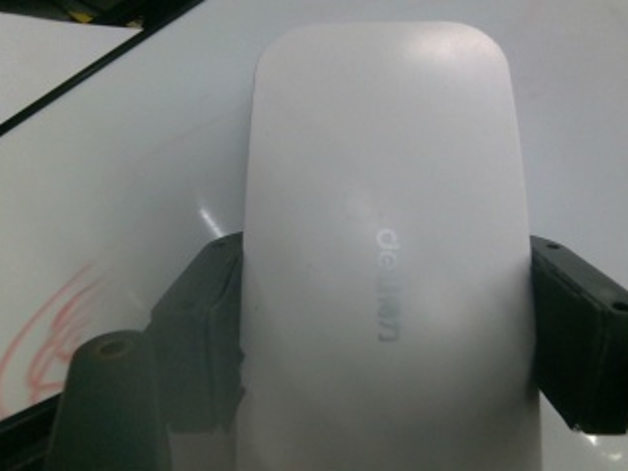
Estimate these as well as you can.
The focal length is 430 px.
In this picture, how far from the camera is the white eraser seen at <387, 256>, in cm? roughly 8.5cm
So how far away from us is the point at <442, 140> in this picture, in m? roughly 0.091m
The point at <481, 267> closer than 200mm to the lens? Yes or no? yes
